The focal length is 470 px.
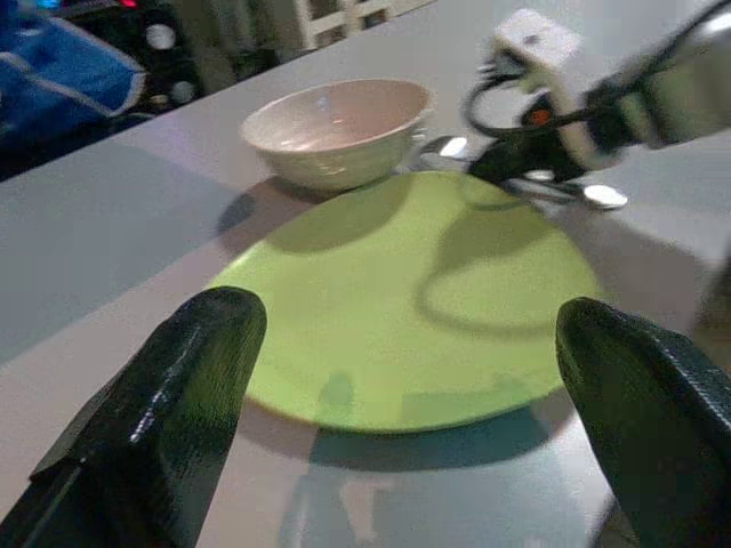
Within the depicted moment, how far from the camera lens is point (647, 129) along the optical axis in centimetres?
26.0

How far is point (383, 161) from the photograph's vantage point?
34.9 centimetres

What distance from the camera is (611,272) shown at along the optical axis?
27.2 cm

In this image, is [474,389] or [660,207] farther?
[660,207]

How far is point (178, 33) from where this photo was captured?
96.3cm

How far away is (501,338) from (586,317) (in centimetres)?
15.3

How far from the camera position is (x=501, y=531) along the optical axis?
0.174 m

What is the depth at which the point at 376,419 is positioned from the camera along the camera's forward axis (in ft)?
0.689

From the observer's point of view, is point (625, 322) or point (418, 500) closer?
point (625, 322)

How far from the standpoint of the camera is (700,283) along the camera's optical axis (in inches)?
9.96

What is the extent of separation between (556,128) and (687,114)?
0.073 meters

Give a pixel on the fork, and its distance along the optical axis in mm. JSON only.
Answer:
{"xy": [549, 188], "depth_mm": 348}

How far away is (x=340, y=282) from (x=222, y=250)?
4.51 inches

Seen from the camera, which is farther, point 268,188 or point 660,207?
point 268,188

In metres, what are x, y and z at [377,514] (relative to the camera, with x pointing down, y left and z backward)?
(0.097, -0.003, -0.187)

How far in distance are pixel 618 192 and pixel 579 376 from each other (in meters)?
0.287

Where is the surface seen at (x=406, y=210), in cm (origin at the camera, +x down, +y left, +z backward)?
(-4.6, -2.6, -34.6)

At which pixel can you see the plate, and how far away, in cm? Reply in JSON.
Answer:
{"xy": [400, 308], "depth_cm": 27.0}

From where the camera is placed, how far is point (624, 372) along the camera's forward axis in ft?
0.251
